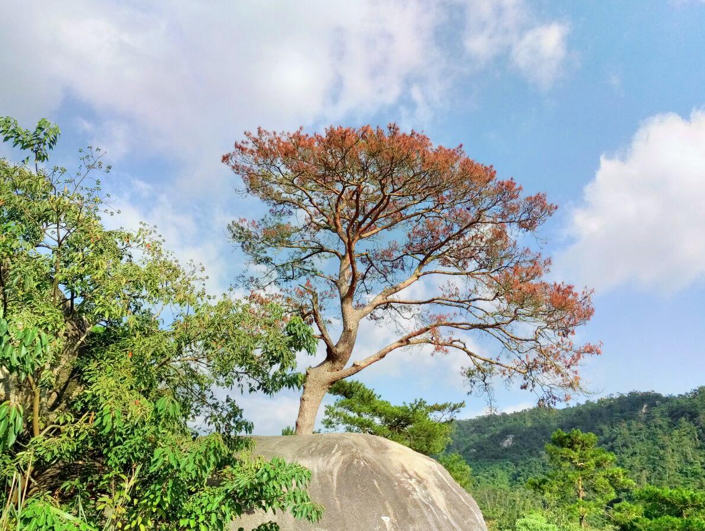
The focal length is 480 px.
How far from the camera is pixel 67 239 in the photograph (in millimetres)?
5627

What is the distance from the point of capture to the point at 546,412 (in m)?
10.2

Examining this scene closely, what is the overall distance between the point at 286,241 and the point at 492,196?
4753 mm

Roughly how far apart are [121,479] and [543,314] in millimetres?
7985

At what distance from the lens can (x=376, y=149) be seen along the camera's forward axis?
349 inches

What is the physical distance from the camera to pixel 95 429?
195 inches

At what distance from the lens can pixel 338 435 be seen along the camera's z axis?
7.81m

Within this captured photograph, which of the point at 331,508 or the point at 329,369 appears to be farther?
the point at 329,369

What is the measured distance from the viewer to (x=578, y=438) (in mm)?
17730

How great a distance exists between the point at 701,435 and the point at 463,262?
34.1 m

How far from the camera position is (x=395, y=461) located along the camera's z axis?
7696mm

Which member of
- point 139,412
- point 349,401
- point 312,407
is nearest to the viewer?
point 139,412

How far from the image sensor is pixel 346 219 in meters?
11.1

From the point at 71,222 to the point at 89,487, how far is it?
3.05 meters

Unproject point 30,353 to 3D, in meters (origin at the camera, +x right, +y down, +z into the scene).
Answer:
(-2.29, 0.63, 3.47)

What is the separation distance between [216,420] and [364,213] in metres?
6.05

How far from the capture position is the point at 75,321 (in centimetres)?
616

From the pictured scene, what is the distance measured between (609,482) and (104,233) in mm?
18350

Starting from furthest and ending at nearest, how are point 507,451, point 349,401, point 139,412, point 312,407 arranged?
point 507,451, point 349,401, point 312,407, point 139,412

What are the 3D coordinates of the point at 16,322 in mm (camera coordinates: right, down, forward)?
(-2686, 455, 3905)

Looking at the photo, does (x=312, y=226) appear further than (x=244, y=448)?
Yes

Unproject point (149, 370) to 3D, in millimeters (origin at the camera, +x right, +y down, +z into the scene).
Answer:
(-2168, 1118, 5185)

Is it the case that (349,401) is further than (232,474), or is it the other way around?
(349,401)
